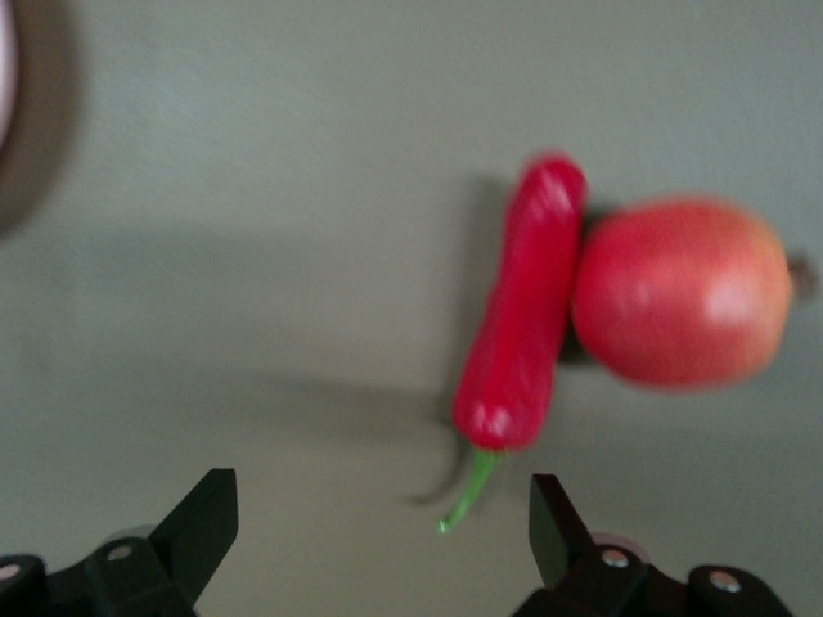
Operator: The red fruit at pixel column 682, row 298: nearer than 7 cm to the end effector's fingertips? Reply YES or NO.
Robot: NO
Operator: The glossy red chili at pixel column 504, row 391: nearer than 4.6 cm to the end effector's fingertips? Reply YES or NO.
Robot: NO
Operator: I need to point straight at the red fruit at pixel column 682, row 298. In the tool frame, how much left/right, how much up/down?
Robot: 10.2 cm right, 6.7 cm up
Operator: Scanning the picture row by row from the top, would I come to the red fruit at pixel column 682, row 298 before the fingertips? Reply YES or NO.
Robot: YES
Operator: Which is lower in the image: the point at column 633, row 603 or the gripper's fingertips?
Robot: the point at column 633, row 603
